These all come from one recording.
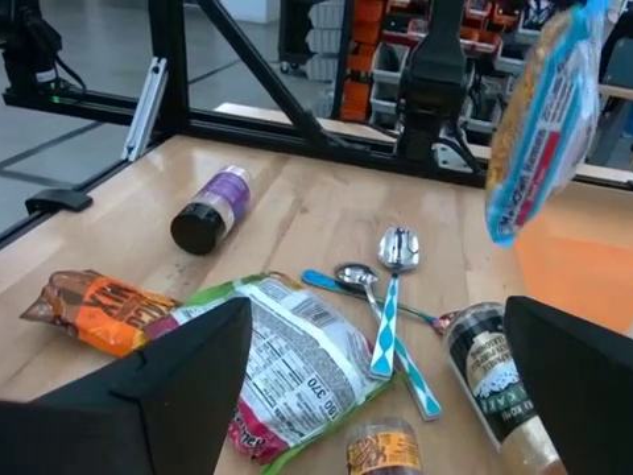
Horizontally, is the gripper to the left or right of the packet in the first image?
left
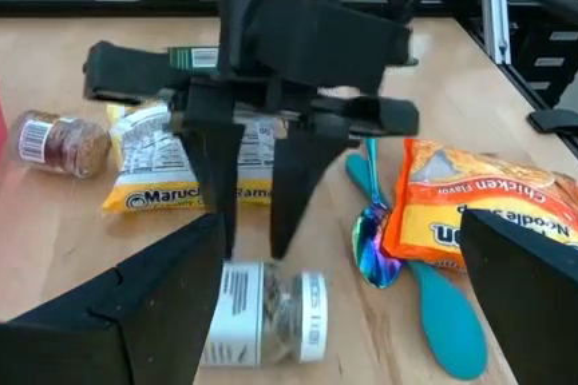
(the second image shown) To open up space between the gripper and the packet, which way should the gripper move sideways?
left
